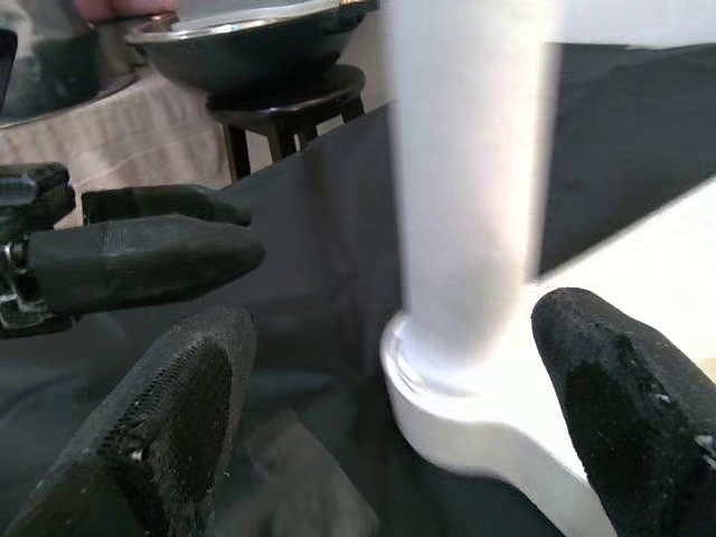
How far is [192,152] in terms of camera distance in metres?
0.91

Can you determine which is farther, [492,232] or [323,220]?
[323,220]

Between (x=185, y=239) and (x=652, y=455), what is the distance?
12.3cm

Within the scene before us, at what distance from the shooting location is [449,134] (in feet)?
0.41

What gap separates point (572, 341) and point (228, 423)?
0.07 m

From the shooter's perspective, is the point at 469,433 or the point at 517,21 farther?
the point at 469,433

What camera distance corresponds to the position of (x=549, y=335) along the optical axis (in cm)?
9.4

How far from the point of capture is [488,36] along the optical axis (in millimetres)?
109

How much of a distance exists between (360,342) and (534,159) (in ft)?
0.44

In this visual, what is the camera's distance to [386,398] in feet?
0.68

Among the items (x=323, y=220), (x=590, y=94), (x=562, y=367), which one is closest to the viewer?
(x=562, y=367)

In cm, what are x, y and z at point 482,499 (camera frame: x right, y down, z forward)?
(4.6, 8.8, 16.9)

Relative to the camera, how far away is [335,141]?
0.46 metres

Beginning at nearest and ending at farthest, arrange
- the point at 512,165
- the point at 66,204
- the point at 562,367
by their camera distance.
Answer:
the point at 562,367 < the point at 512,165 < the point at 66,204

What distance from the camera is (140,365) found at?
74mm

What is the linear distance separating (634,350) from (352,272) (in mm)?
216

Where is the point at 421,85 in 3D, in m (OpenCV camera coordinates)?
(0.016, -0.046, 0.118)

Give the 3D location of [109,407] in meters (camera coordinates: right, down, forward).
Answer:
(-0.036, 0.021, 0.066)

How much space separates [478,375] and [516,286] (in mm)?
39

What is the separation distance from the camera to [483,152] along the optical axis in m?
0.13

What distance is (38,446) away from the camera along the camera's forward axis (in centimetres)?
20.4

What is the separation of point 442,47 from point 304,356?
16.3 cm

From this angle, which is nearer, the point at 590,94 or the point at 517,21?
the point at 517,21
